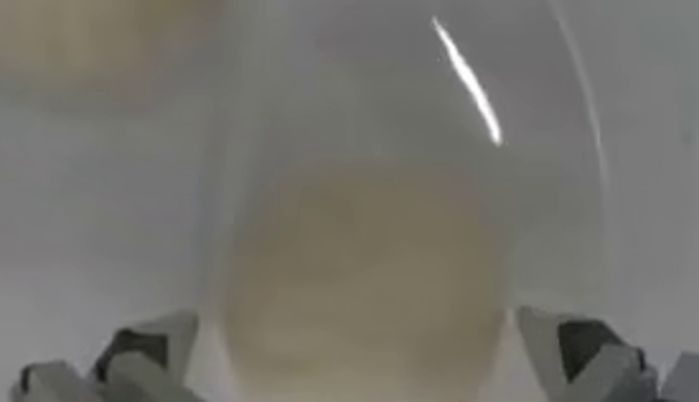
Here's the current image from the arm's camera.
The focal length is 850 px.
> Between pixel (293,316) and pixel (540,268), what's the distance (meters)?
0.077 m
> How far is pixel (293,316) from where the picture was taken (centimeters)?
25.8 cm
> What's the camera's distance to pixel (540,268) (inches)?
10.4 in
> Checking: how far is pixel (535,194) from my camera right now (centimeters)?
26.2 cm
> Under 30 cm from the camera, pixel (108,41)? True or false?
true
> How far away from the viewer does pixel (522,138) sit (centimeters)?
25.8 cm
